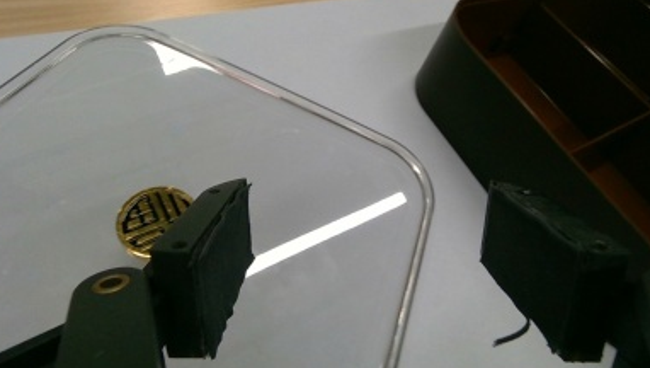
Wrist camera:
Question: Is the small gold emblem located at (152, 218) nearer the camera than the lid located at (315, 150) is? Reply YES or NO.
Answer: YES

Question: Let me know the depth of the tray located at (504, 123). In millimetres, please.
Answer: 224 millimetres

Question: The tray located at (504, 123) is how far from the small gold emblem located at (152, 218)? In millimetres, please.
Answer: 203 millimetres

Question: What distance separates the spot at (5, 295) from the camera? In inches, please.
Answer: 6.3 inches

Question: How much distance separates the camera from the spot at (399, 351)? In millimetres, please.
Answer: 185 millimetres

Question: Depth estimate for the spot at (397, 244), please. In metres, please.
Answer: 0.214 metres

